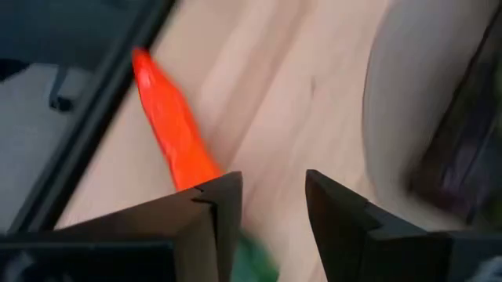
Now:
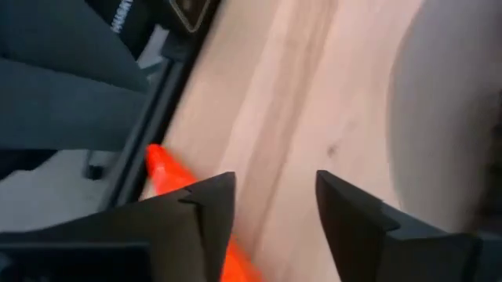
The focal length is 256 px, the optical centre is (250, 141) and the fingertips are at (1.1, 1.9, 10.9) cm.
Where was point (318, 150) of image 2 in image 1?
[301, 82]
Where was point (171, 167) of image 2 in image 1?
[157, 75]
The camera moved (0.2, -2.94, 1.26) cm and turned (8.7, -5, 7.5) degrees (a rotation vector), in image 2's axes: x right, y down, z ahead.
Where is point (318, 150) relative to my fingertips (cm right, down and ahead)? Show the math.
Same point in image 1: (301, 82)
Lens distortion: small
Corrected for the turn = (301, 82) rotated by (-8.7, 5, -7.5) degrees = (317, 113)
Shift in y = 113 - 150 = -37 px
Pixels from centre = 113 - 141 = -28 px
Depth = (focal length * move down - pixels from centre * move ahead) / shift = (256 * (-2.94) - (-28) * 1.26) / (-37) = (-752.64 - (-35.28)) / (-37) = -717.36 / (-37) = 19.4 cm
Right of the camera = (x - centre x) * depth / focal length = (318 - 250) * 19.4 / 256 = 5.2 cm
Down from the camera = (y - centre y) * depth / focal length = (150 - 141) * 19.4 / 256 = 0.7 cm
Offset = (right, down, depth) - fingertips = (5.2, 0.7, 19.4) - (1.1, 1.9, 10.9) = (4.1, -1.2, 8.5) cm
If I closed now, would that point be between the fingertips? no
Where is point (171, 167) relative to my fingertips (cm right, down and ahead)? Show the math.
Same point in image 1: (157, 75)
Lens distortion: small
Corrected for the turn = (157, 75) rotated by (-8.7, 5, -7.5) degrees = (178, 127)
Shift in y = 127 - 167 = -40 px
Pixels from centre = 127 - 141 = -14 px
Depth = (focal length * move down - pixels from centre * move ahead) / shift = (256 * (-2.94) - (-14) * 1.26) / (-40) = (-752.64 - (-17.64)) / (-40) = -735 / (-40) = 18.4 cm
Right of the camera = (x - centre x) * depth / focal length = (171 - 250) * 18.4 / 256 = -5.7 cm
Down from the camera = (y - centre y) * depth / focal length = (167 - 141) * 18.4 / 256 = 1.9 cm
Offset = (right, down, depth) - fingertips = (-5.7, 1.9, 18.4) - (1.1, 1.9, 10.9) = (-6.8, 0.0, 7.5) cm
If I closed now, would that point be between the fingertips? no
